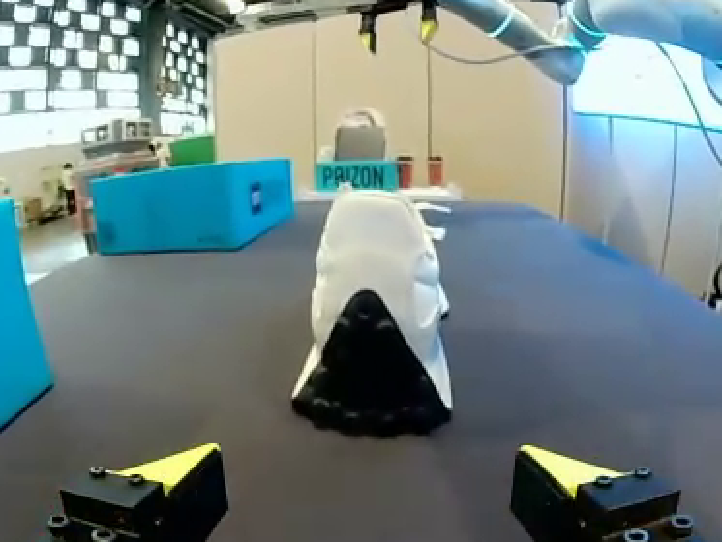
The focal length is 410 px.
what is distance of the shoe at (376, 318) to the camera -> Approx. 0.6 feet.
Quick one: depth of the spot at pixel (353, 64)? -> Approx. 7.8 feet.
Tell me the distance from the camera to the spot at pixel (186, 301). -> Approx. 1.4 feet.
Of the two, the spot at pixel (628, 417) and the spot at pixel (235, 60), which is closest to the camera? -> The spot at pixel (628, 417).
Which lies at a shorter distance from the camera: the spot at pixel (488, 91) or the spot at pixel (41, 341)? -> The spot at pixel (41, 341).
